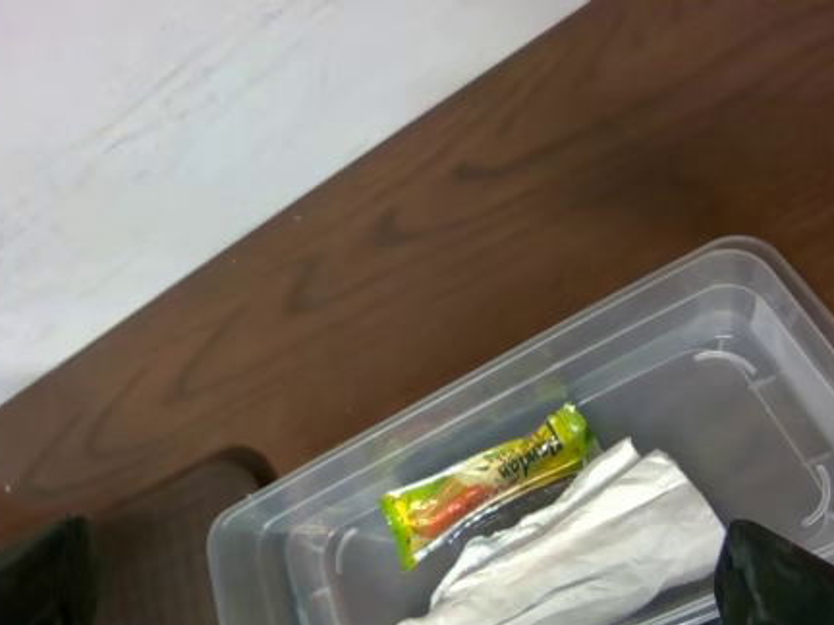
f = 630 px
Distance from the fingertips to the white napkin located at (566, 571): 26 cm.
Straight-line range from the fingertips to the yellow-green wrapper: 28 cm.
